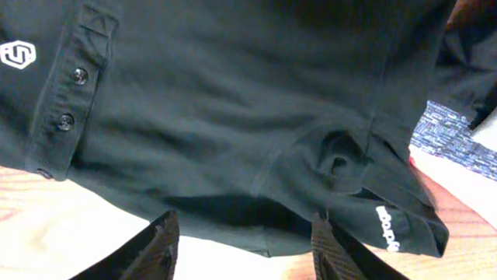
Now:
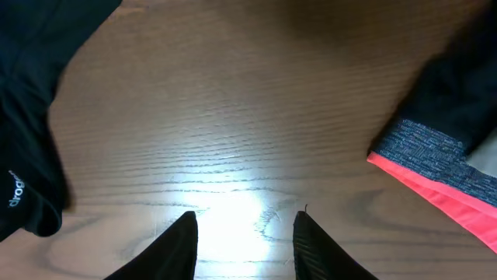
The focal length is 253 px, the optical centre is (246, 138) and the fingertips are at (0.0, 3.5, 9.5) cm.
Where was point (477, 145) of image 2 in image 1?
[481, 120]
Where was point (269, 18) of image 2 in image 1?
out of view
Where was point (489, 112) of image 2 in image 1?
[495, 85]
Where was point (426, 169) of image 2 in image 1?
[427, 144]
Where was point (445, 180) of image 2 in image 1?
[447, 156]
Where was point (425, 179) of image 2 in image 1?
[427, 155]
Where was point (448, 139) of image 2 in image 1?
[451, 114]
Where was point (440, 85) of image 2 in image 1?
[446, 57]
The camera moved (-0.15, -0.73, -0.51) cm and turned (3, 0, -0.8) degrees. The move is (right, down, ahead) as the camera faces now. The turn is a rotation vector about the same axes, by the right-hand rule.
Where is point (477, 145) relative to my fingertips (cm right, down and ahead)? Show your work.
In image 1: (481, 120)
Lens distortion: small
Corrected for the turn = (481, 120) rotated by (-3, 0, 0.8) degrees = (481, 137)
Shift in y = 137 − 145 = -8 px, too small to triangulate
Depth ≈ 20.0 cm
Right of the camera ≈ 18.5 cm
Down from the camera ≈ 0.5 cm
From the fingertips = (right, down, depth) − fingertips = (18.5, 0.5, 20.0) − (0.0, 3.5, 9.5) = (18.5, -3.0, 10.5) cm
Between the fingers? no
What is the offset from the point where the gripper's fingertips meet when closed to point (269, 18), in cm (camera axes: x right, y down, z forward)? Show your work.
In image 1: out of view, so can't triangulate
Depth ≈ 20.2 cm
Right of the camera = (x − centre x) × depth ÷ focal length = (269 − 246) × 20.2 ÷ 253 = 1.8 cm
Down from the camera = (y − centre y) × depth ÷ focal length = (18 − 138) × 20.2 ÷ 253 = -9.6 cm
From the fingertips = (right, down, depth) − fingertips = (1.8, -9.6, 20.2) − (0.0, 3.5, 9.5) = (1.8, -13.1, 10.7) cm
Between the fingers? no
